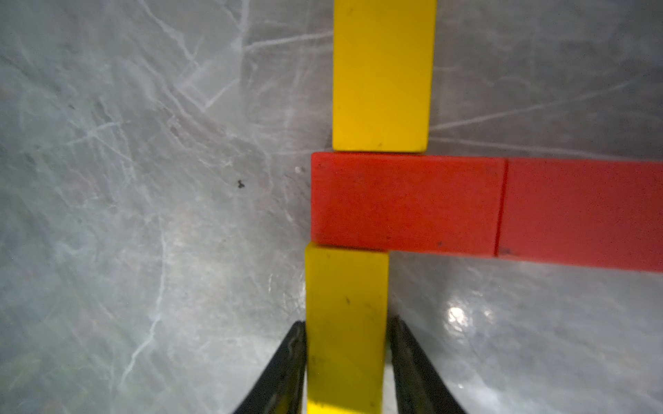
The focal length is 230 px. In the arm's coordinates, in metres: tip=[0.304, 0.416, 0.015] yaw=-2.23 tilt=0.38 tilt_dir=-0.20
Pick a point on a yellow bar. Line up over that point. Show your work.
Yellow bar: pixel (346, 284)
Where the gripper would land: (339, 335)
Error right in the image ≈ 0.004 m
Error up in the image ≈ 0.026 m
Image right, in the arm's axes = (cos(yaw), sin(yaw)) = (cos(-2.23), sin(-2.23)) = (-0.612, -0.790)
Image up, in the arm's axes = (-sin(yaw), cos(yaw)) = (0.790, -0.612)
Move = error right × image right + error up × image up = 0.004 × (-0.612, -0.790) + 0.026 × (0.790, -0.612) = (0.018, -0.019) m
Goal = tip + move = (0.304, 0.416) + (0.018, -0.019) = (0.322, 0.397) m
Length of the move = √(0.018² + (-0.019)²) = 0.026 m
Lined up before moving (within 0.02 m)? 0.026 ≥ 0.02, so no
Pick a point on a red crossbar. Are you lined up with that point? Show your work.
Red crossbar: pixel (405, 201)
Where the gripper would land: (339, 335)
Error right in the image ≈ 0.022 m
Error up in the image ≈ 0.053 m
Image right, in the arm's axes = (cos(yaw), sin(yaw)) = (cos(-2.23), sin(-2.23)) = (-0.612, -0.790)
Image up, in the arm's axes = (-sin(yaw), cos(yaw)) = (0.790, -0.612)
Move = error right × image right + error up × image up = 0.022 × (-0.612, -0.790) + 0.053 × (0.790, -0.612) = (0.028, -0.050) m
Goal = tip + move = (0.304, 0.416) + (0.028, -0.050) = (0.332, 0.366) m
Length of the move = √(0.028² + (-0.050)²) = 0.057 m
Lined up (within 0.02 m)? 0.057 ≥ 0.02, so no
